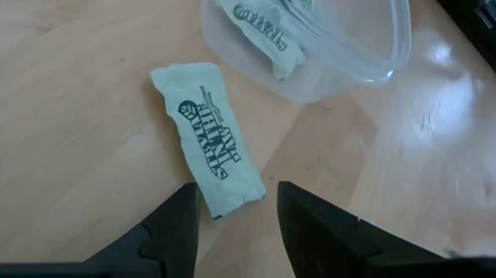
Q: how long the sachet in real life
Answer in inches. Round it.
A: 2 in.
